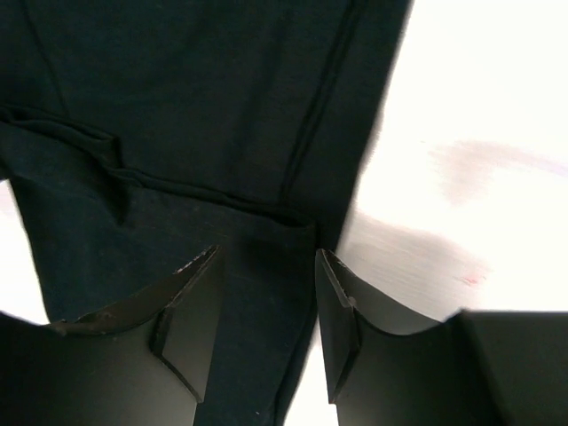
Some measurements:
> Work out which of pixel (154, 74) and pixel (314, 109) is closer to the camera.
Pixel (314, 109) is nearer.
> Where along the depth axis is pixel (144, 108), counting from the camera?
It's 7.7 inches away.
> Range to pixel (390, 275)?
Estimated at 6.5 inches.
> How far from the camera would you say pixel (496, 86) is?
Looks like 4.7 inches.
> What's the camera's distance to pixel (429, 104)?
About 5.2 inches from the camera.
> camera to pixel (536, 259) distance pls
Looks like 5.2 inches.
